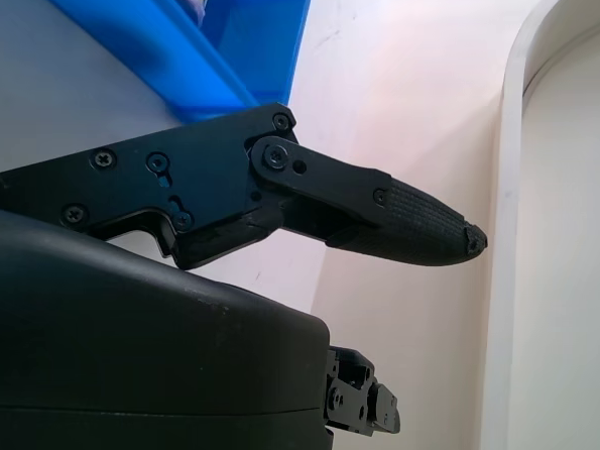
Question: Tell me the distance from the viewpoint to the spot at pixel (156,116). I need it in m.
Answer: 0.258

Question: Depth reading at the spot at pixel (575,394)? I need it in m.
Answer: 0.512

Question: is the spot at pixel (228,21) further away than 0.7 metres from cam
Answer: No.

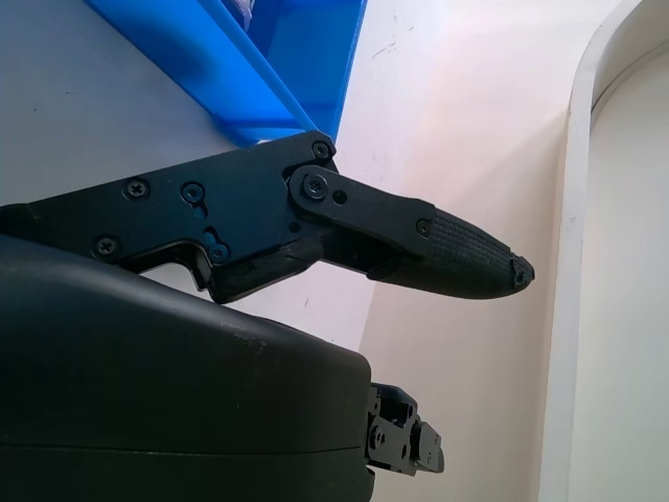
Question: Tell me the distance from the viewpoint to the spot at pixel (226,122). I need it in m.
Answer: 0.272

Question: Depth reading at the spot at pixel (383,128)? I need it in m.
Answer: 0.538

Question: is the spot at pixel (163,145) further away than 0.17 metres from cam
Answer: Yes.

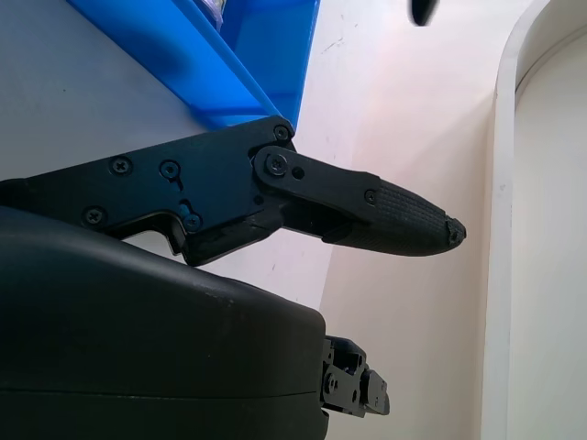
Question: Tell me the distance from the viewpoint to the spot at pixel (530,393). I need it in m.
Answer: 0.645

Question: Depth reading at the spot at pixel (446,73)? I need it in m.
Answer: 0.925

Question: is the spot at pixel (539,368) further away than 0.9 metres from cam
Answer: No.

